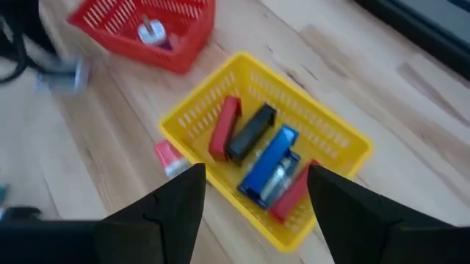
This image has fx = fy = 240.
Q: What is the position of the red bar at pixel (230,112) relative to the gripper's fingertip point, as x, y, z in cm with camera axes x right, y down, z forward?
A: -1.5, -3.9, 12.8
